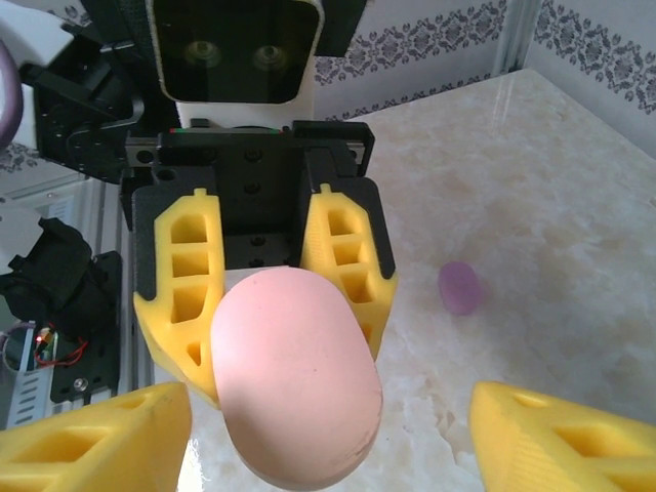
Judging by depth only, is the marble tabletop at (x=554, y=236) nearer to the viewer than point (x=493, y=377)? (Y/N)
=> N
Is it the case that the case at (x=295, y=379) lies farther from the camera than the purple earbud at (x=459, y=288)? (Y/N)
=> N
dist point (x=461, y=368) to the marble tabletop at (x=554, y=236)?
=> 217 mm
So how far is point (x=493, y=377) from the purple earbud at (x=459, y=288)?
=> 96 mm
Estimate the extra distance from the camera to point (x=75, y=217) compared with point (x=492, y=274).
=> 147 mm
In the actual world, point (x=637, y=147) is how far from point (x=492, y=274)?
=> 325 mm
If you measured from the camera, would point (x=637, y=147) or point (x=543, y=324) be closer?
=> Point (x=543, y=324)
